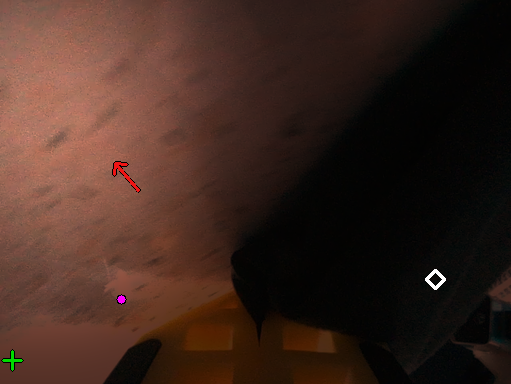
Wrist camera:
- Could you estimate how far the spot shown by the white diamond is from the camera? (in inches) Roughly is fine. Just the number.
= 3
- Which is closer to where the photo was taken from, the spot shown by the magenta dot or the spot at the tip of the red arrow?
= spot at the tip of the red arrow
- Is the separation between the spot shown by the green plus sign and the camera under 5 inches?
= Yes
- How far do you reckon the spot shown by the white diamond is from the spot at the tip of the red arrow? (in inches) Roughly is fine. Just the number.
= 3
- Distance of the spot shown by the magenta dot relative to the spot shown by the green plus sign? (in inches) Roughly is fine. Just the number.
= 1
